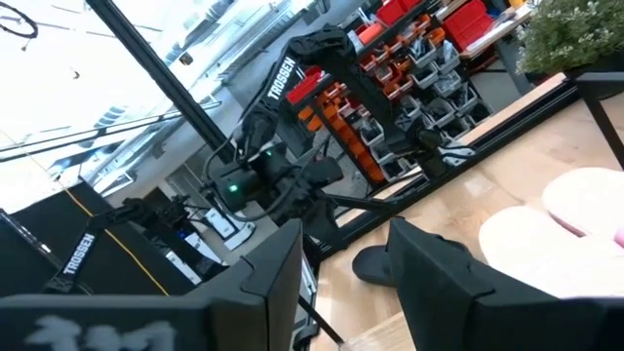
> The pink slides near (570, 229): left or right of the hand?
Right.
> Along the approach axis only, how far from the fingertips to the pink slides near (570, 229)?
18.1 centimeters.
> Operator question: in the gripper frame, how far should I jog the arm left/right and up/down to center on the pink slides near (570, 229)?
24.9 centimeters to the right, 10.4 centimeters down.
